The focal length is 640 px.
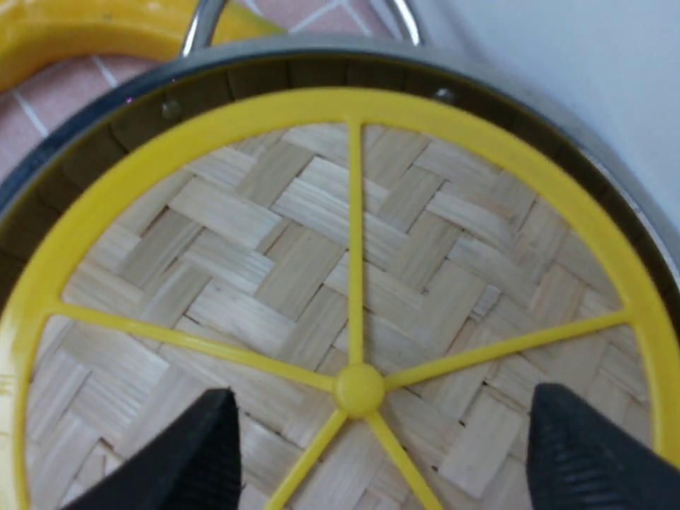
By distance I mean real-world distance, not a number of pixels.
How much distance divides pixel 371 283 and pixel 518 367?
0.05 m

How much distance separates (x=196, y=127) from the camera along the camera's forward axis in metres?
0.21

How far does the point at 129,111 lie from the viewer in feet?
0.68

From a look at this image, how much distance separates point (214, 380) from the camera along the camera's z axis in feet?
0.59

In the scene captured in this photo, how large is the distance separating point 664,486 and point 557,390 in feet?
0.10

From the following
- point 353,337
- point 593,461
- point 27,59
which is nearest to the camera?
point 593,461

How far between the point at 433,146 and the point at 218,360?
0.327 feet

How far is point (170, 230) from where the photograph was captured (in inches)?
7.84

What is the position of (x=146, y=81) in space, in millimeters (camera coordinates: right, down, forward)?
(-61, -55, 208)

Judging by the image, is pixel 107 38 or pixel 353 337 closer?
pixel 353 337

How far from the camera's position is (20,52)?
0.27m

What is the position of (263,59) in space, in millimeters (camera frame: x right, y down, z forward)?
(-25, -65, 214)

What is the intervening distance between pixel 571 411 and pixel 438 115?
0.14 metres

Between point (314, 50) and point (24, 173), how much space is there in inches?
3.87

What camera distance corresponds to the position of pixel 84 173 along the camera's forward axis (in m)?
0.21

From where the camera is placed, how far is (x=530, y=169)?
0.711ft

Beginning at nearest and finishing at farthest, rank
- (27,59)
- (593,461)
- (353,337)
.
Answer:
1. (593,461)
2. (353,337)
3. (27,59)

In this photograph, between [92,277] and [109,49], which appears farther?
[109,49]

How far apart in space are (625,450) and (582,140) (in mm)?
161

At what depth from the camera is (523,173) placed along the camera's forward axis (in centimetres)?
21.7

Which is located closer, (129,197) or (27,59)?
(129,197)

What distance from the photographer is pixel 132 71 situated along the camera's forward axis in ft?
0.94

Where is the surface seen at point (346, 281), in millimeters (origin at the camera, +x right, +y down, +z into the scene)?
(2, 8, 197)
